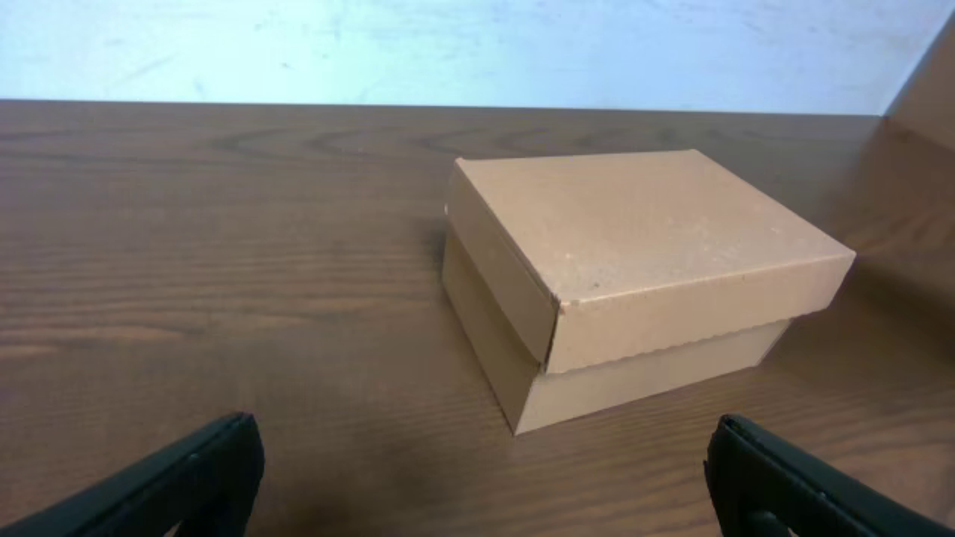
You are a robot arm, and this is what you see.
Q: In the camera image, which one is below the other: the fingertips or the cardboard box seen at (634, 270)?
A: The fingertips
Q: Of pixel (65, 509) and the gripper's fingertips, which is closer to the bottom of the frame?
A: Pixel (65, 509)
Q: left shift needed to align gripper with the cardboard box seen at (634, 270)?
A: No
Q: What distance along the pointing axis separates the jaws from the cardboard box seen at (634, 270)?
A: 13.3 centimetres
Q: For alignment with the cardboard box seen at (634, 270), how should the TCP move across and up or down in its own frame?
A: 7.3 centimetres to the right / 2.8 centimetres down
